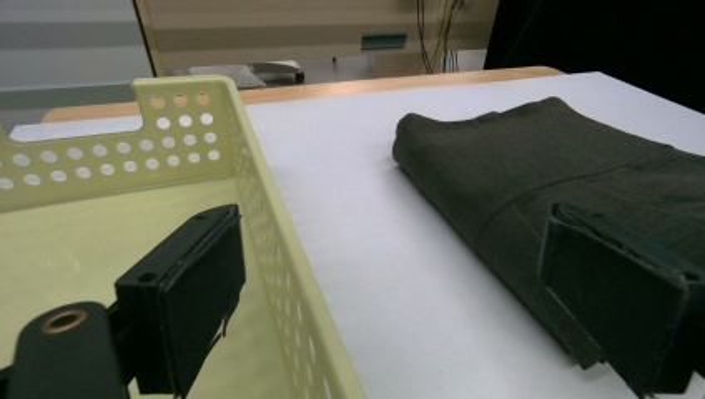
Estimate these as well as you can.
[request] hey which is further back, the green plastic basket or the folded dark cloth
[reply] the green plastic basket
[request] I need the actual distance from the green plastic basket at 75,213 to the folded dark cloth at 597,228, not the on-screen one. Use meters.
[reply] 0.311 metres
